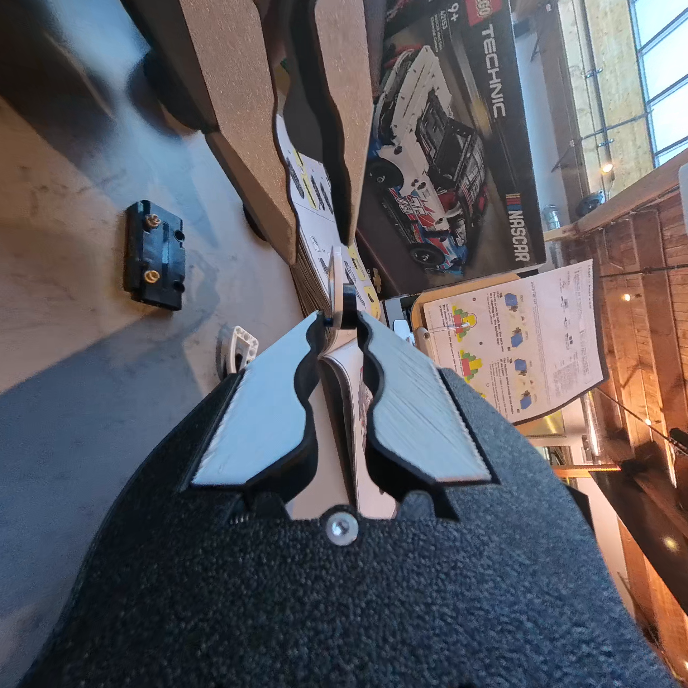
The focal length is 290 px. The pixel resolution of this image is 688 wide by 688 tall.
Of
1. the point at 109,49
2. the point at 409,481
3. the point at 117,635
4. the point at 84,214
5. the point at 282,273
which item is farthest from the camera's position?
the point at 282,273

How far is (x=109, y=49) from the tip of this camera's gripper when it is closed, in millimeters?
197

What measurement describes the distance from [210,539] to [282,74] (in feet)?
1.572

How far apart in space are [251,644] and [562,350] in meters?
0.744

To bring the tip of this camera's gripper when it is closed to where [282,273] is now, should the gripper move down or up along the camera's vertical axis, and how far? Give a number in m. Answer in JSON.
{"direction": "up", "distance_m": 0.053}

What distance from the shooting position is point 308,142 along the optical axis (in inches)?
6.16

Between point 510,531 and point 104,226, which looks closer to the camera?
point 510,531

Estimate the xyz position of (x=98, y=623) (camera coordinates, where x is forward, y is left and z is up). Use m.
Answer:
(0.044, 0.037, -0.042)

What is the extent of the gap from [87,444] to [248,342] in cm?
9.9

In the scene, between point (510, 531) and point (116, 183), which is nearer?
point (510, 531)

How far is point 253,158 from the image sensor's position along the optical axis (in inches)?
4.44

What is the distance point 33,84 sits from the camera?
0.126 meters

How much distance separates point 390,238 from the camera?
47.6 centimetres

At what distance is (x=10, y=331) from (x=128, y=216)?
7.8 cm

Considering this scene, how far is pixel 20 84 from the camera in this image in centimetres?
12.2

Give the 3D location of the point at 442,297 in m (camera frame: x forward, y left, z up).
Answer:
(0.542, -0.184, 0.088)

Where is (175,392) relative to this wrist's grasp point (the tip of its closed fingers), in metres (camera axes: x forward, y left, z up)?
(0.006, 0.092, -0.041)

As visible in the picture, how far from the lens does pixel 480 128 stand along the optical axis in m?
0.409

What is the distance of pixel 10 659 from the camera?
0.093m

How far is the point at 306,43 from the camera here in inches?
4.39

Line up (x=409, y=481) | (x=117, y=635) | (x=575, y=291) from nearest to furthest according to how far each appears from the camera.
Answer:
(x=117, y=635)
(x=409, y=481)
(x=575, y=291)

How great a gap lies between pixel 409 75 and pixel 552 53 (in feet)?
23.575

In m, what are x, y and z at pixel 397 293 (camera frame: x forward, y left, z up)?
(0.481, -0.090, 0.084)

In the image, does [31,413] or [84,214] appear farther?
[84,214]

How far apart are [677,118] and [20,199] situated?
7235 millimetres

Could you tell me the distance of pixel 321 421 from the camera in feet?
0.957

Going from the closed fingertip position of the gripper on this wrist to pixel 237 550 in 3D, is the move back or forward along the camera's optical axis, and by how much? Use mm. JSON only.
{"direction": "back", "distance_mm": 104}
